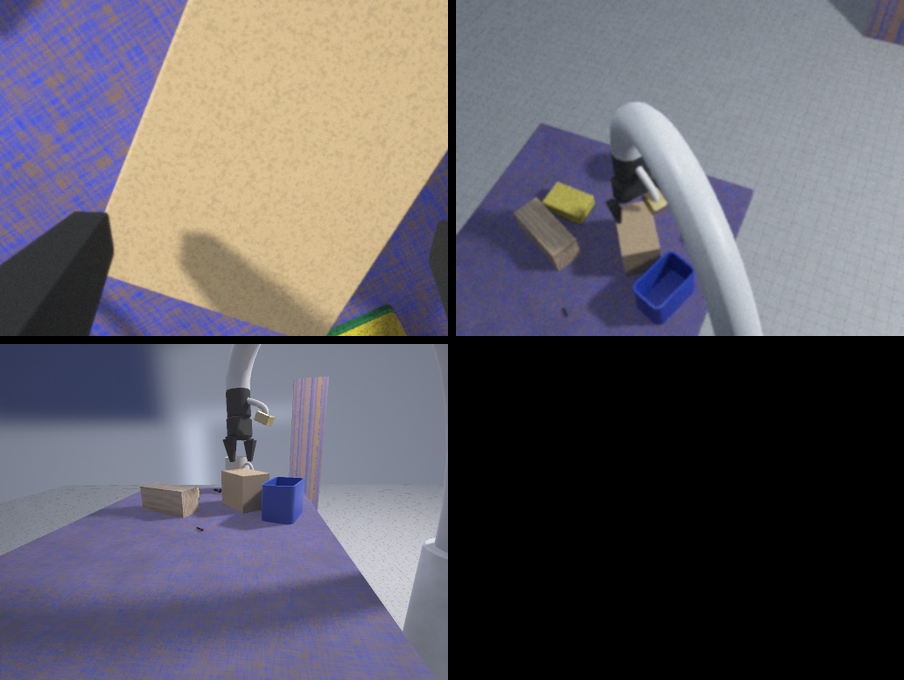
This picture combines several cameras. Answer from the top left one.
Query: Find the depth of point (123,285).
Options: 60.2cm | 38.7cm | 16.1cm | 24.9cm
Result: 24.9cm
Query: Depth check: is point (133,106) in front of the box at pixel (308,120) from the camera's point of view?
Options: No | Yes
Result: No
Query: Estimate how far the box at pixel (308,120) lies from point (366,76) in the physical scene.
Options: 2.8cm | 1.8cm
Result: 1.8cm
Query: Please verify whether the lens is less than 20cm from point (357,272).
Options: No | Yes
Result: Yes
Query: How far does point (133,106) sit from point (357,272)?
Options: 12.3cm | 7.8cm
Result: 12.3cm
Query: Say how far point (434,109) is from point (432,163).
Result: 1.5cm
Query: Give me the depth of point (366,76).
Options: 51.3cm | 19.1cm | 11.7cm | 31.3cm
Result: 11.7cm
Query: Along the viewing direction, how far away is point (109,19)?
Options: 42.1cm | 19.9cm | 88.8cm
Result: 19.9cm
